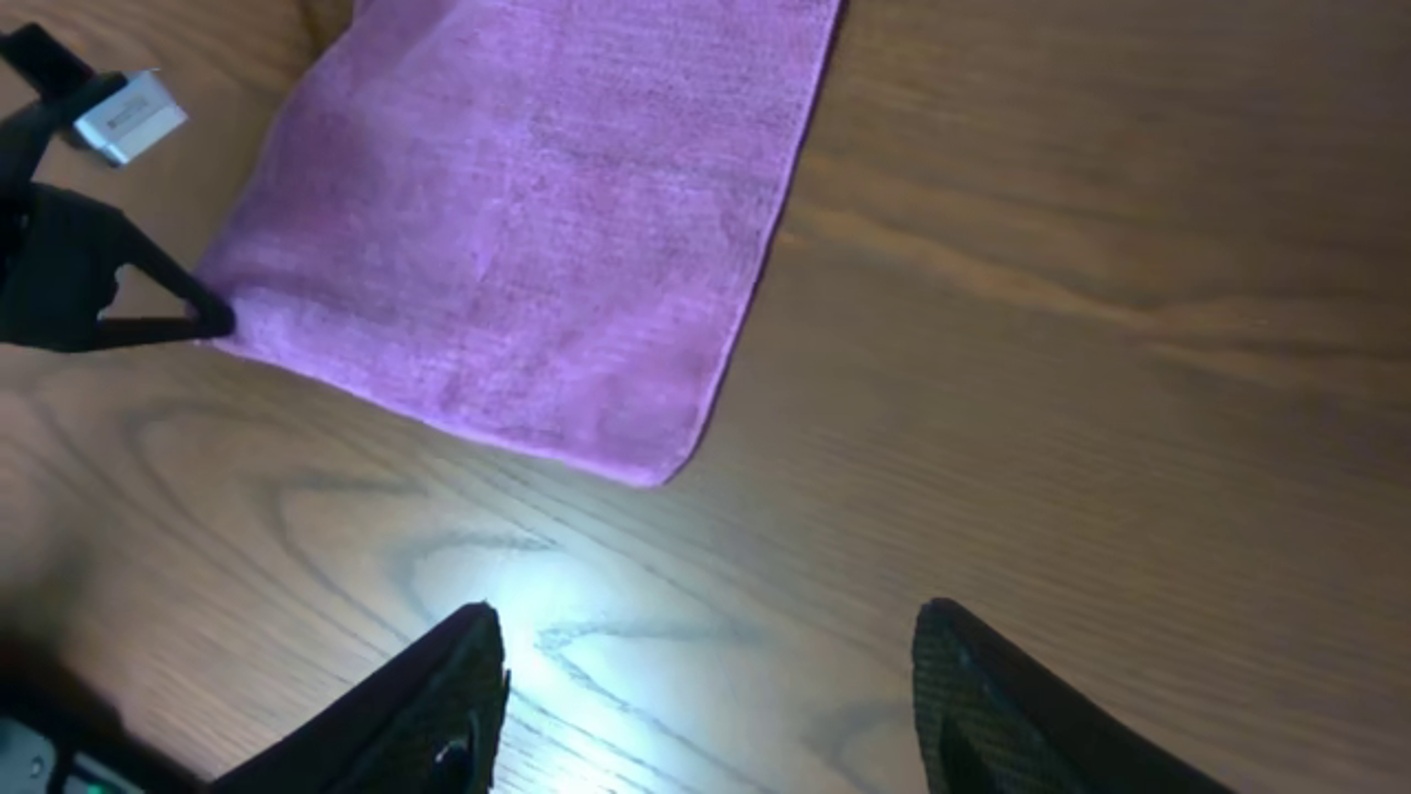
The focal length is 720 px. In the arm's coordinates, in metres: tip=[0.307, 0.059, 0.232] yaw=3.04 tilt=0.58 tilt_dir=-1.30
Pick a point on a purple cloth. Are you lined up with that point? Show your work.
Purple cloth: pixel (488, 254)
Going straight down, the gripper lands at: (823, 524)
Offset right in the image ≈ -0.175 m
Offset up in the image ≈ 0.138 m
Image right, in the arm's axes = (cos(yaw), sin(yaw)) = (cos(3.04), sin(3.04)) = (-0.995, 0.101)
Image up, in the arm's axes = (-sin(yaw), cos(yaw)) = (-0.101, -0.995)
Move = offset right × image right + offset up × image up = -0.175 × (-0.995, 0.101) + 0.138 × (-0.101, -0.995) = (0.160, -0.155) m
Target = tip + move = (0.307, 0.059) + (0.160, -0.155) = (0.467, -0.096) m
Distance to move = √(0.160² + (-0.155)²) = 0.223 m
Lined up (within 0.02 m)? 0.223 ≥ 0.02, so no
